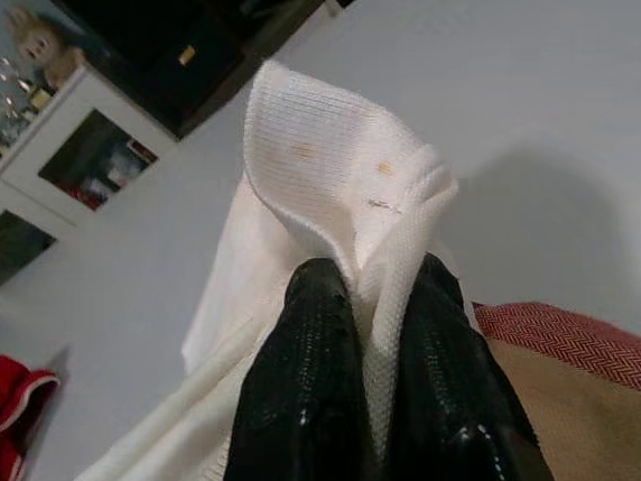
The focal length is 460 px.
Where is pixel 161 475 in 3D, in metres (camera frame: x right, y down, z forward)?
(-0.033, 0.049, 0.096)

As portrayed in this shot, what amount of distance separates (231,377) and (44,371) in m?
0.414

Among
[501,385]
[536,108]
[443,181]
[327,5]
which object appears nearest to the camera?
[501,385]

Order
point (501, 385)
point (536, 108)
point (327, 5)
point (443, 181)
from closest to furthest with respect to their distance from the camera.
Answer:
point (501, 385) → point (443, 181) → point (536, 108) → point (327, 5)

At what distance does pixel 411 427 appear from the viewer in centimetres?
6.1

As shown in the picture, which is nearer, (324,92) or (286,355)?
(286,355)

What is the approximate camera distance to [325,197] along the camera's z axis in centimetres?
10.1

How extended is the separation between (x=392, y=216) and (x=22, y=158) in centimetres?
124.8

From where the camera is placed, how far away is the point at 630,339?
0.393 feet

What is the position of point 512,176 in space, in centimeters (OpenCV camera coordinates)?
(8.3, -2.8, 19.3)

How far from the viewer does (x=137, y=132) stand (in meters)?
1.117

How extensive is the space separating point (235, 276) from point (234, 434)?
89 millimetres

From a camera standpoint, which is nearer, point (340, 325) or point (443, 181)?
point (340, 325)

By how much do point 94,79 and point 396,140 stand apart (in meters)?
1.143

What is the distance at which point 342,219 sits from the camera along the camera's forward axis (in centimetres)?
9.8

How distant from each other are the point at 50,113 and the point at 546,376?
47.62 inches

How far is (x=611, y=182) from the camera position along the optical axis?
16.0cm

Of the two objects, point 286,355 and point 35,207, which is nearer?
point 286,355

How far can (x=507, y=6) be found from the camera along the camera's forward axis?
27.4 cm

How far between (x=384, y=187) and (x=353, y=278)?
0.081 ft

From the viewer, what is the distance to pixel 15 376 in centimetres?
41.8

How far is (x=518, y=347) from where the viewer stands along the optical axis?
5.00 inches

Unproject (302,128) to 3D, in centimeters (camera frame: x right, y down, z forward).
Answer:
(-0.4, -2.5, 9.9)
